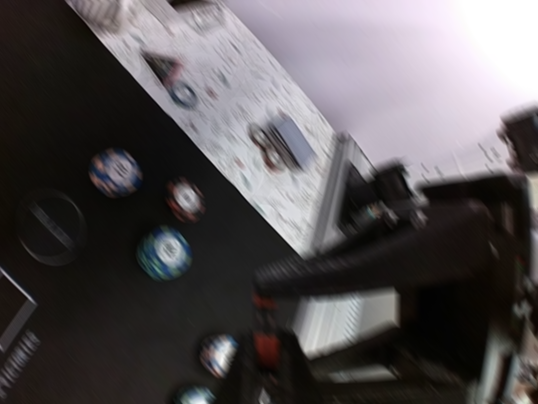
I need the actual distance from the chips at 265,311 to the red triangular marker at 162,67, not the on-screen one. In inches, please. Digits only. 13.9
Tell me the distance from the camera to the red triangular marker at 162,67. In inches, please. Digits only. 13.2
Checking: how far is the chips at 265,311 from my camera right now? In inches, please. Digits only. 3.5
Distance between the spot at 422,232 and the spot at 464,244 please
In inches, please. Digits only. 0.5
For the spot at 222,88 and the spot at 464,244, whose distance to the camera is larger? spot at 222,88
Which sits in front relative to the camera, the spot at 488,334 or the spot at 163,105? spot at 488,334
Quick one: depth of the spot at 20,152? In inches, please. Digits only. 7.4
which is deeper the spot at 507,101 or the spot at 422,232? spot at 507,101
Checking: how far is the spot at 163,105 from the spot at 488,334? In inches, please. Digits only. 14.3
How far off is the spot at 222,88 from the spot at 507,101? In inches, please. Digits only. 26.5
